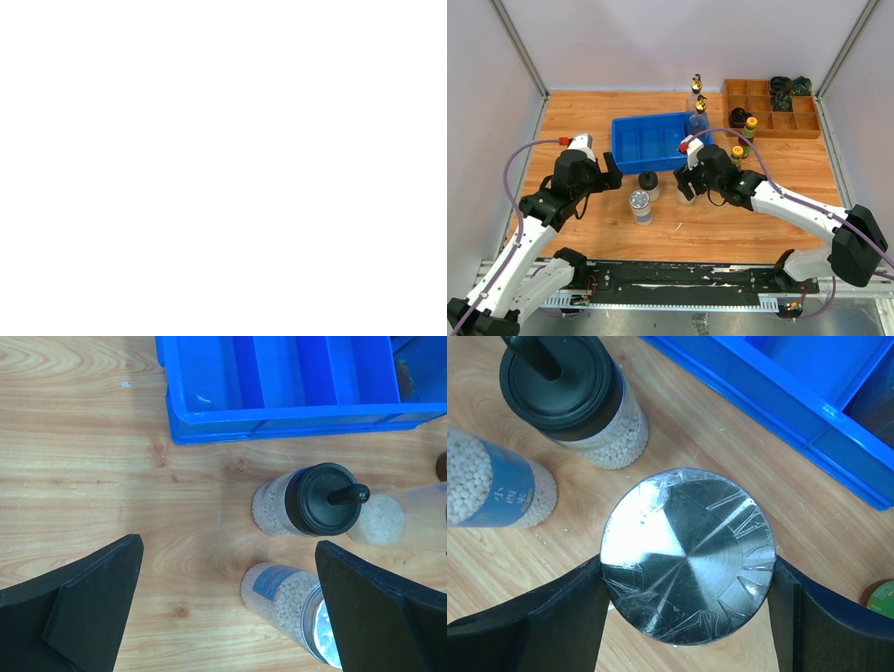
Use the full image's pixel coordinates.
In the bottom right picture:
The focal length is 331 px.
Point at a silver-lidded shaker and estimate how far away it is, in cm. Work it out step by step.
Location: (687, 555)
Edge pixels: (625, 494), (750, 620)
Apparent size = sqrt((750 - 625)^2 + (620 - 494)^2) = 177 px
Actual size: about 6.7 cm
Depth = focal length * actual size / apparent size = 331 * 6.7 / 177 = 12.5 cm
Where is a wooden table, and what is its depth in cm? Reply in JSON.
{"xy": [809, 528], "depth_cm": 27.9}
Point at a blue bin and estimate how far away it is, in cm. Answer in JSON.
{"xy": [779, 413], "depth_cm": 24.6}
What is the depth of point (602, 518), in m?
0.283
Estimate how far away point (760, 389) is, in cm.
23.1
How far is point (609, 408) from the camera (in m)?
0.186
